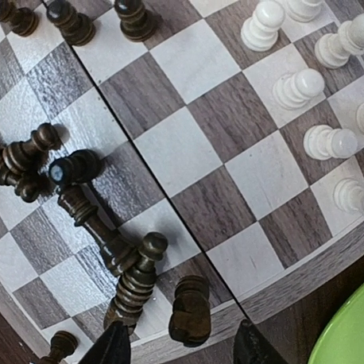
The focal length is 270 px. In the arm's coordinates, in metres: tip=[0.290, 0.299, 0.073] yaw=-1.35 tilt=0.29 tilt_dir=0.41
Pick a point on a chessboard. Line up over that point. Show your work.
Chessboard: at (180, 155)
Spot straight below the gripper: (180, 332)
Gap right in the picture ≈ -0.001 m
Gap up in the picture ≈ 0.065 m
Picture right, in the arm's axes = (cos(yaw), sin(yaw)) = (cos(-1.35), sin(-1.35)) = (0.219, -0.976)
Picture up, in the arm's axes = (-sin(yaw), cos(yaw)) = (0.976, 0.219)
Move = gap right · picture right + gap up · picture up = -0.001 · (0.219, -0.976) + 0.065 · (0.976, 0.219) = (0.063, 0.015) m
New position = tip + move = (0.290, 0.299) + (0.063, 0.015) = (0.353, 0.314) m
Distance to move = √(0.063² + 0.015²) = 0.065 m
Already lined up (within 0.02 m)? 0.065 ≥ 0.02, so no
